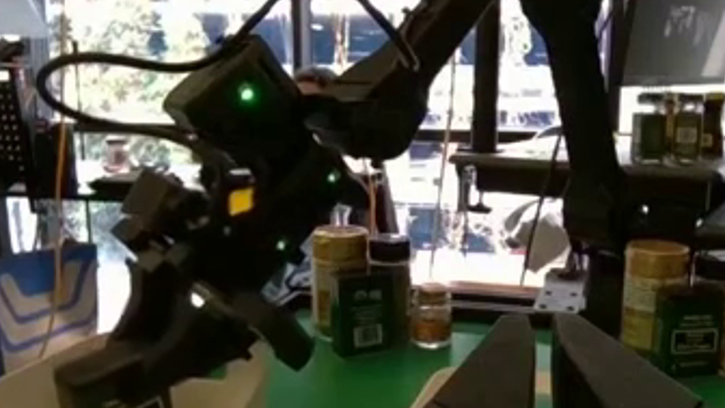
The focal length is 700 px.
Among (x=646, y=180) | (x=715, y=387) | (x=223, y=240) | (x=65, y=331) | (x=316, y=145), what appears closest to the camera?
(x=223, y=240)

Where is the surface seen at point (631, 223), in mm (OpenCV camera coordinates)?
(285, 20, 710)

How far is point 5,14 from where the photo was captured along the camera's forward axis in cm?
321.7

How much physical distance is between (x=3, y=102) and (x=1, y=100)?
0.011 meters

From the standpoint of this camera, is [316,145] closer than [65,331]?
Yes

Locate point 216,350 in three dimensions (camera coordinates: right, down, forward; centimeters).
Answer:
(-9.2, 9.5, 46.3)

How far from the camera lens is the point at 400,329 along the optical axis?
72.1 centimetres

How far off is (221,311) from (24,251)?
2.850m

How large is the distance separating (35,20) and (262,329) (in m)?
3.190

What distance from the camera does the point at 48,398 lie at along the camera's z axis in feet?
1.593

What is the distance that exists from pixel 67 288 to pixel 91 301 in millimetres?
144

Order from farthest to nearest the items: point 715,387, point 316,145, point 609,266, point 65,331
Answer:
point 65,331, point 609,266, point 715,387, point 316,145

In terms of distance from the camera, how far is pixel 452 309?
31.12 inches

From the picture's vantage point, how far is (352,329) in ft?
2.315

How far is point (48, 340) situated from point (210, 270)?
298.2 centimetres

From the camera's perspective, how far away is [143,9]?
3419mm

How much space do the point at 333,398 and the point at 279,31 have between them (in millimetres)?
2813

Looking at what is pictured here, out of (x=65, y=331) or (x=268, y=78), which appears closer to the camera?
(x=268, y=78)

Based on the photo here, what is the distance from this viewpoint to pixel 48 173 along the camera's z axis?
2586mm

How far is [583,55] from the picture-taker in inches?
25.26

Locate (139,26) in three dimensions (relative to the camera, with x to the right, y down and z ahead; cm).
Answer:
(-102.0, -81.9, 343.6)

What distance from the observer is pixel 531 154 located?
4.025 feet

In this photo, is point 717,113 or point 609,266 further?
point 717,113
